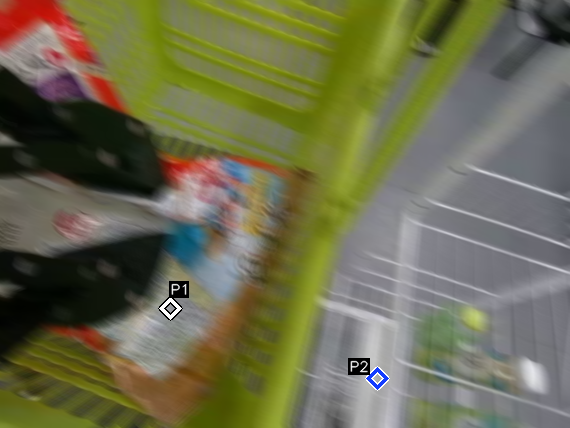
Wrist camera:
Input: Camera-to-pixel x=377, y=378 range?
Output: 69.4 centimetres from the camera.
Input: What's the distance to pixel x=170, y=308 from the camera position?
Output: It's about 17.7 centimetres away.
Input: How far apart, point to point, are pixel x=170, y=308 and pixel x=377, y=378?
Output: They're about 63.5 centimetres apart.
